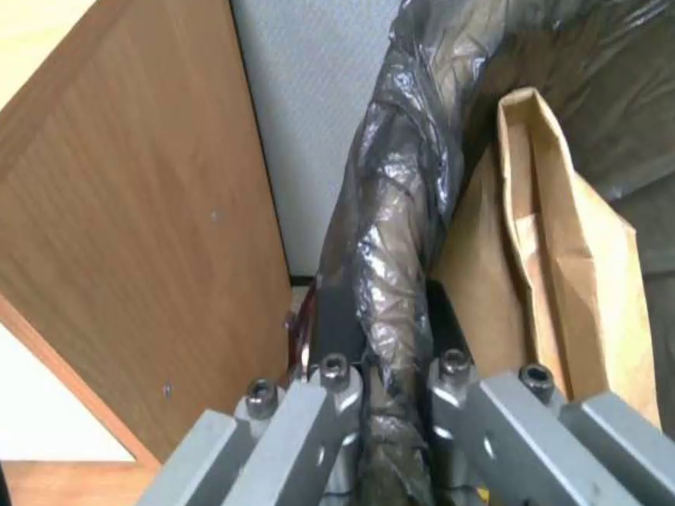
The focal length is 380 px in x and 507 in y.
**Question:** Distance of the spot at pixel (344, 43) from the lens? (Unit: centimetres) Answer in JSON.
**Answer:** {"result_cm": 37.6}

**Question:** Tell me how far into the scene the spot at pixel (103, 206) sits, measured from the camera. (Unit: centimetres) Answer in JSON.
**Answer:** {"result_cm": 21.3}

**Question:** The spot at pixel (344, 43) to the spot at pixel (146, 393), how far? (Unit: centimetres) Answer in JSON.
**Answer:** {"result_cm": 28.8}

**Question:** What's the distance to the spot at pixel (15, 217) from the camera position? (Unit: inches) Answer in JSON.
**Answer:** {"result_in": 6.3}

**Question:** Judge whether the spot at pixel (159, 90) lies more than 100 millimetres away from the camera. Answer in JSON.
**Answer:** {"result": true}

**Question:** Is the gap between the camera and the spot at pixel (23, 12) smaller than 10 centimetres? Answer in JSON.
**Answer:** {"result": false}

